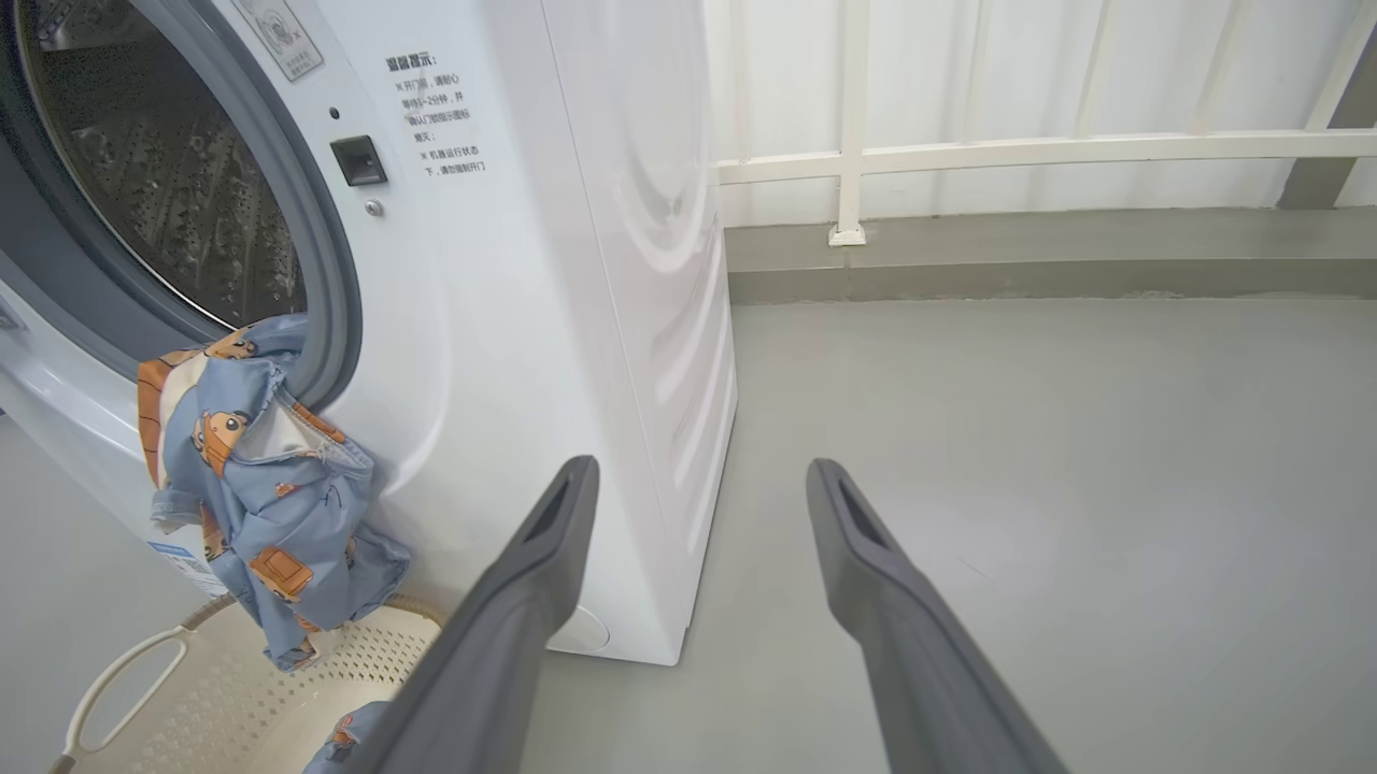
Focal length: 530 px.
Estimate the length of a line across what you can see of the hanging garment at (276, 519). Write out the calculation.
Real size ≈ 20.8 cm
Edge pixels: (194, 348), (330, 629)
Size in the image = sqrt((330 - 194)^2 + (629 - 348)^2) = 312 px
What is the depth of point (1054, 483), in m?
0.541
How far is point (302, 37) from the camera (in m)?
0.199
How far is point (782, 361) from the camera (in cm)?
77.5
